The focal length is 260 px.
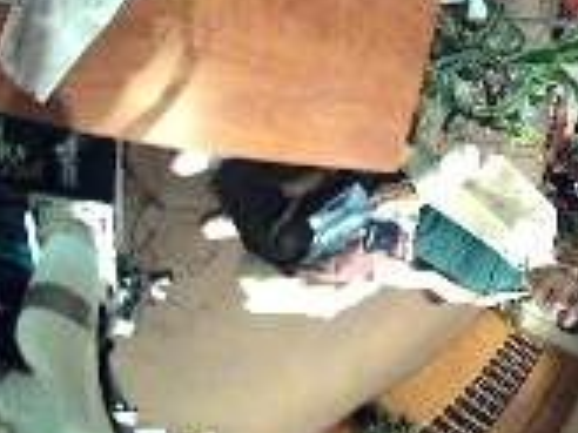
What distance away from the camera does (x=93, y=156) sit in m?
0.633

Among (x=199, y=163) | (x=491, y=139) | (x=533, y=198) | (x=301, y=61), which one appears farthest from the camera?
(x=491, y=139)

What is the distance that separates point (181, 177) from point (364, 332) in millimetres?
2203

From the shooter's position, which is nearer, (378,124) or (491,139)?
(378,124)

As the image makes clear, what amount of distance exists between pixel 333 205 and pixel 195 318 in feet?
3.928

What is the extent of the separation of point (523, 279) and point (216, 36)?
103.5 cm

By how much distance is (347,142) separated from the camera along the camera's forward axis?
40.2cm

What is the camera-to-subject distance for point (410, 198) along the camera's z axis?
72.7 centimetres

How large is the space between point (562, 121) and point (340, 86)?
1.889 meters

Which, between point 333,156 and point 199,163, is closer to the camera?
point 333,156

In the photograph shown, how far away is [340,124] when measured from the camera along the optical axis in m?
0.380

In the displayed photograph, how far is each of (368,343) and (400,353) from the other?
105.9 cm

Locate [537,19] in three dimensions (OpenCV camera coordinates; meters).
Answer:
(1.514, -1.059, 0.833)

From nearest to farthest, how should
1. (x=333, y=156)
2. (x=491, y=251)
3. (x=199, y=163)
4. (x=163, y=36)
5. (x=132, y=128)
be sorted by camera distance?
(x=163, y=36)
(x=132, y=128)
(x=333, y=156)
(x=491, y=251)
(x=199, y=163)

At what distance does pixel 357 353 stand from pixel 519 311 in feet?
13.054

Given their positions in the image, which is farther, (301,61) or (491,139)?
(491,139)

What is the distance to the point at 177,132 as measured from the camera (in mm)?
295

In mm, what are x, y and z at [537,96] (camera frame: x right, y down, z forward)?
(798, -316, 556)

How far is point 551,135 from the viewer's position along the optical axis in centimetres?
119.2

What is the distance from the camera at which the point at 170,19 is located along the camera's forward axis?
22.4 cm

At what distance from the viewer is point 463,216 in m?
0.692

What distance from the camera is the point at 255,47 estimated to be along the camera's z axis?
275 millimetres

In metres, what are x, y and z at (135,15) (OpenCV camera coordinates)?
(-0.177, -0.192, 0.209)
